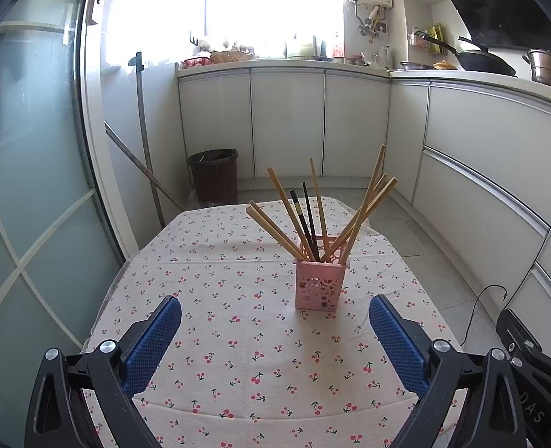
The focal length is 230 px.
Question: Compute the depth of the spot at (352,168) in camera coordinates. In cm, please. Reply in plain English.
Answer: Somewhere near 136.2 cm.

Question: What depth would a depth sensor at the camera report for the spot at (192,327) (cm)? Reply in plain English.
Answer: Its depth is about 32.6 cm.

Question: Give me the depth of the spot at (365,185). In cm, please. Reply in plain English.
Answer: Approximately 142.7 cm.

